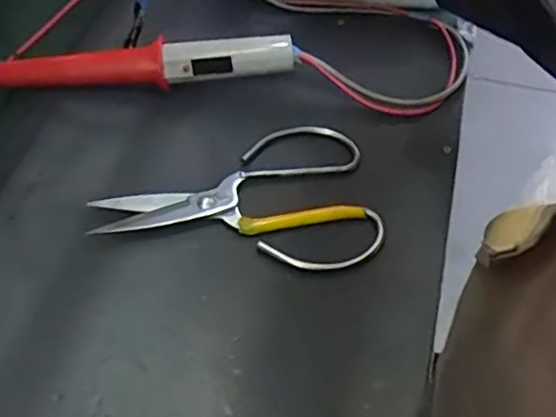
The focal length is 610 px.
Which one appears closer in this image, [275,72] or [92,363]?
[92,363]

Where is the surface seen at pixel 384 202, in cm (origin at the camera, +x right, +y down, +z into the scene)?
(7.8, -0.5, 45.3)

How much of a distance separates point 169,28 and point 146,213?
19.8 centimetres

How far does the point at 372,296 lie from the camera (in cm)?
40.7

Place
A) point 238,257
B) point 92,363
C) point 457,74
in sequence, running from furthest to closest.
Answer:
point 457,74
point 238,257
point 92,363

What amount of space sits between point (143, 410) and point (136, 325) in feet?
0.18

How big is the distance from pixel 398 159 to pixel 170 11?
0.24 m

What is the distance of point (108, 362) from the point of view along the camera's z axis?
1.221 feet

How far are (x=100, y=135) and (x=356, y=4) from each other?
0.27 meters

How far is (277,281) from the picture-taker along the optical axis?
41.4 centimetres

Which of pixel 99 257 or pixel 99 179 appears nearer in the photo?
pixel 99 257

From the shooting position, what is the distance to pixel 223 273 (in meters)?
0.41

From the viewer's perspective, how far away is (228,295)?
40.4 centimetres

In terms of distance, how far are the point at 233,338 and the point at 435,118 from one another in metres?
0.24

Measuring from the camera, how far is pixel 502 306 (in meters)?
0.22

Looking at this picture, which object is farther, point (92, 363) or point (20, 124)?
point (20, 124)

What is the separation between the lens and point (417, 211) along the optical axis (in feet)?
1.46

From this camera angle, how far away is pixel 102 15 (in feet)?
1.91

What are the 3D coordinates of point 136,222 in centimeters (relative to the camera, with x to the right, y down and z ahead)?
(-9.8, 1.0, 42.0)

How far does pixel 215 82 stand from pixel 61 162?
0.447 feet

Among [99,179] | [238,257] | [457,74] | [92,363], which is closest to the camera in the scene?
[92,363]

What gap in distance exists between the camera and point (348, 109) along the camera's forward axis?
0.50m

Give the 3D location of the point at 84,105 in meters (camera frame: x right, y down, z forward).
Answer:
(-0.157, -0.083, 0.490)
